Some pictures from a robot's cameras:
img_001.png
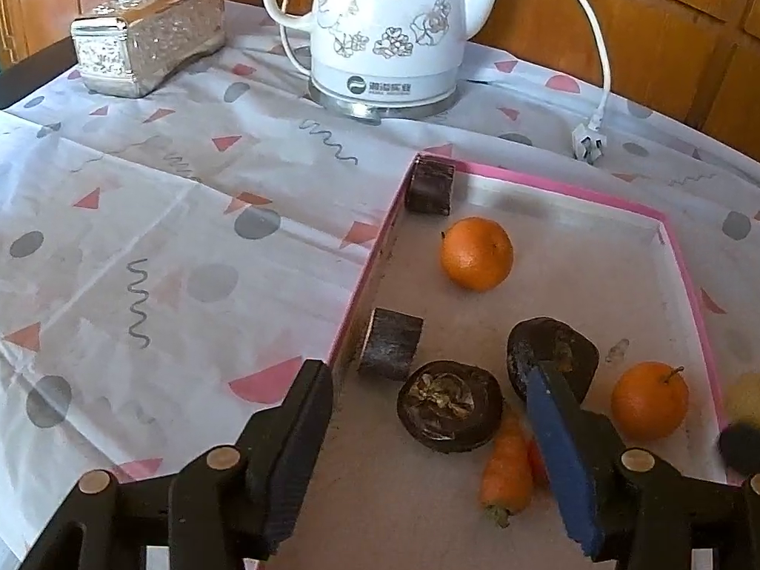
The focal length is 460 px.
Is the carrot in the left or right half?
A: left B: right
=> B: right
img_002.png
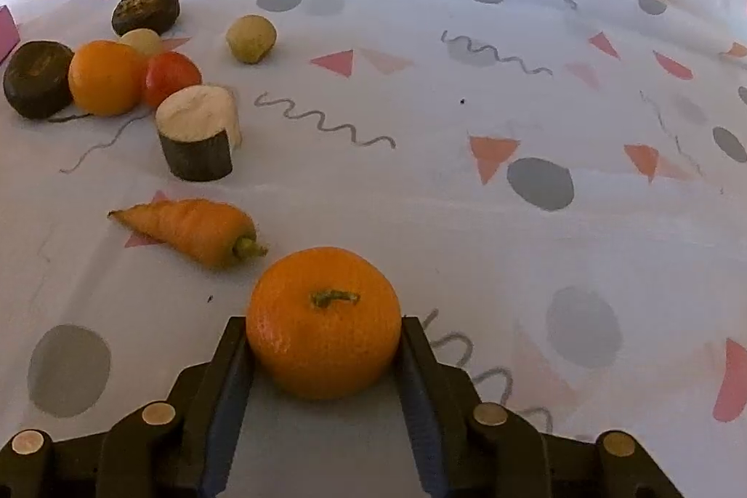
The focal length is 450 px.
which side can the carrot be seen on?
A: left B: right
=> A: left
